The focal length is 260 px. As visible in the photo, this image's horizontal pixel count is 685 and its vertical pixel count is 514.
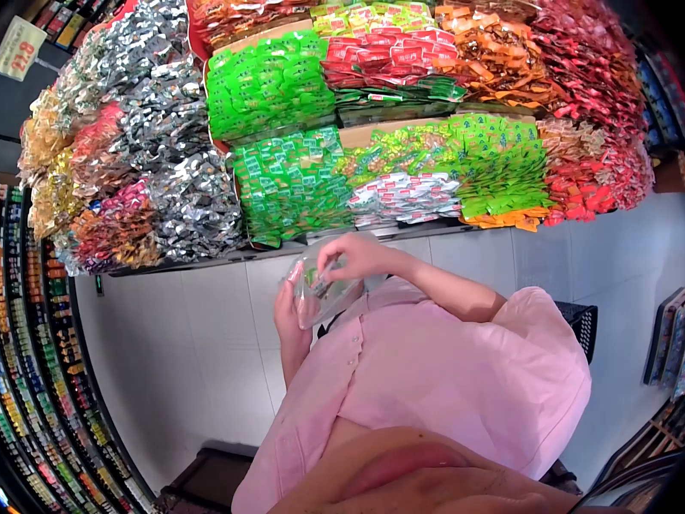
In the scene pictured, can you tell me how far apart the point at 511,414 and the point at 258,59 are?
704mm

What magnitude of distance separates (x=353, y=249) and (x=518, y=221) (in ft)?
1.82

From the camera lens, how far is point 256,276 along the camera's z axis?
1.86 m

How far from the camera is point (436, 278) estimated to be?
438 millimetres

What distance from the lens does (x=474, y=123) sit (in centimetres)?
57.8

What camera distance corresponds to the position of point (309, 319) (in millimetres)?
472

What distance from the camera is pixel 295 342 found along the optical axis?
455 mm

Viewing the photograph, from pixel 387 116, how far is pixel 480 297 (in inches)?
18.91

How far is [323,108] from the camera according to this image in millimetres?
510

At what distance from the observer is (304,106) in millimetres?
504

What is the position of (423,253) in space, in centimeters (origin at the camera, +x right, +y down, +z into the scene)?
(55.3, -2.4, 174.4)

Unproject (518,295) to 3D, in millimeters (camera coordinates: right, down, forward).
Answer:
(265, 55, 327)

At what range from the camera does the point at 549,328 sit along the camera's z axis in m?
0.20

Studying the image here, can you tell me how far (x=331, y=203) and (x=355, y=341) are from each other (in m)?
0.38

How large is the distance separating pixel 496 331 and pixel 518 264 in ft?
6.09

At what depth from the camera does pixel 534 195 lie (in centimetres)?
59.7

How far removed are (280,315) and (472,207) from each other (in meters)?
0.55

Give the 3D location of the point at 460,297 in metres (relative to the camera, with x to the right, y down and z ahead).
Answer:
(0.206, 0.068, 0.422)
